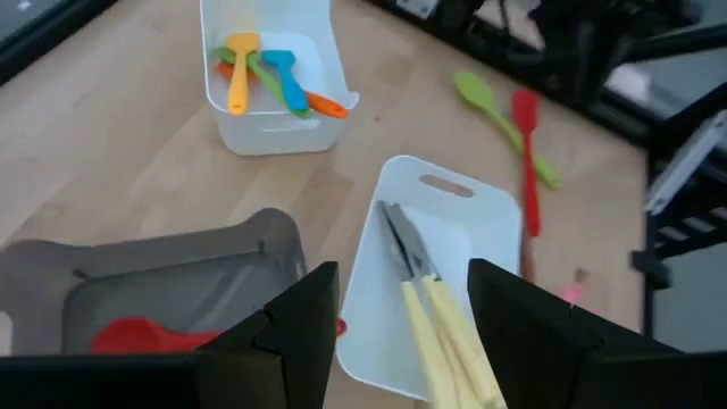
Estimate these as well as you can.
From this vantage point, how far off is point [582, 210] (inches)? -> 18.9 in.
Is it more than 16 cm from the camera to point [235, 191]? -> Yes.
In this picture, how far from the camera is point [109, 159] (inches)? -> 13.9 in.
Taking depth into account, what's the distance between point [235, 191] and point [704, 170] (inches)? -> 26.6 in.
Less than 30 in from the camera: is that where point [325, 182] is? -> Yes.
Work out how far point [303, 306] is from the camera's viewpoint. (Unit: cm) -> 7.5 cm.
